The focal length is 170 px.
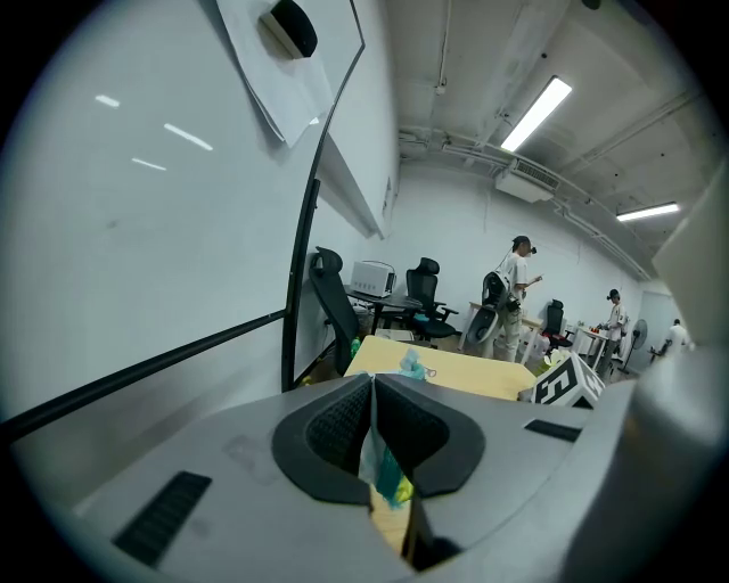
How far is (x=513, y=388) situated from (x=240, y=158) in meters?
0.741

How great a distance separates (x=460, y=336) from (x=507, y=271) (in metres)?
1.661

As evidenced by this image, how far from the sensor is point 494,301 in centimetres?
166.2

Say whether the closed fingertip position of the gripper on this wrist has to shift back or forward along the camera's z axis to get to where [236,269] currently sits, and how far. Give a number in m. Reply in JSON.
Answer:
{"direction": "forward", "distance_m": 0.108}

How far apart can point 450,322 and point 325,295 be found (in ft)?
8.952

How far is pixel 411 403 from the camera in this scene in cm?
6.7

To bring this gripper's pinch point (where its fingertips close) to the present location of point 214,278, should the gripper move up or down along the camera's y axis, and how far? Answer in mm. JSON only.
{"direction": "up", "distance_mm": 70}

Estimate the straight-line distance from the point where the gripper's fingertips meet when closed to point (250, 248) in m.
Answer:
0.260

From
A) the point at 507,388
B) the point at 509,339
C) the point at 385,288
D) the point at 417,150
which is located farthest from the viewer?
the point at 417,150

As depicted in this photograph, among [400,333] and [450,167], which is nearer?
[400,333]

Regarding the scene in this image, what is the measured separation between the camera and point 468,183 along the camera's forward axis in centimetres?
259.1

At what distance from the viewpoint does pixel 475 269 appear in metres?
2.744

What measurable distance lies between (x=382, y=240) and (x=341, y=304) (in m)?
2.204

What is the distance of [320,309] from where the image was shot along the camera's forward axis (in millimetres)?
1297

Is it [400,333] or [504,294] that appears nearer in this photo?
[400,333]

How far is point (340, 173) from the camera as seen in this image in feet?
2.922

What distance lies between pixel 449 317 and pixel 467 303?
0.410m

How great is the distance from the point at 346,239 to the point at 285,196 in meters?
1.313

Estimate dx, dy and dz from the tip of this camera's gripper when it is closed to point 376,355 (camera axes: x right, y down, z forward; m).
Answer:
(0.015, 0.130, 0.355)

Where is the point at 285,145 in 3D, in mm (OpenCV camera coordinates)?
(-142, -250, 226)

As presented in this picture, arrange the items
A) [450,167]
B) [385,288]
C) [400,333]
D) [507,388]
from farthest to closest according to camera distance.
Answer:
[450,167] > [385,288] > [400,333] > [507,388]

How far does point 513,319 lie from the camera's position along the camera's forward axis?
4.831 ft

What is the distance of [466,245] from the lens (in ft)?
8.978

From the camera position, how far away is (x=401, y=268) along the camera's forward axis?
2997 millimetres

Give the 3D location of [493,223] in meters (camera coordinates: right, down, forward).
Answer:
(2.258, -1.209, 2.589)

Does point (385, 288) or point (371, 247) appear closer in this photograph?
point (385, 288)

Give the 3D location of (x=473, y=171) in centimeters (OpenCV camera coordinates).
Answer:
(193.7, -220.9, 251.3)
